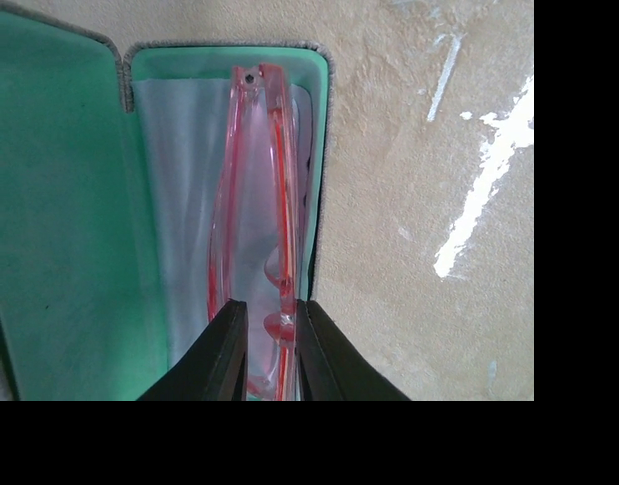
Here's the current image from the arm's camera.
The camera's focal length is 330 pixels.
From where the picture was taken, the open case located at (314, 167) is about eleven centimetres away.
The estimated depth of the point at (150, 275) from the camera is thirteen centimetres.
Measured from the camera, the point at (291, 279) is thirteen centimetres away.
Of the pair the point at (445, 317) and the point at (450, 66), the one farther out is the point at (445, 317).
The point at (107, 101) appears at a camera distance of ten centimetres.
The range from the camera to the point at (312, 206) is twelve centimetres.
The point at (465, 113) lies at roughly eleven centimetres from the camera.
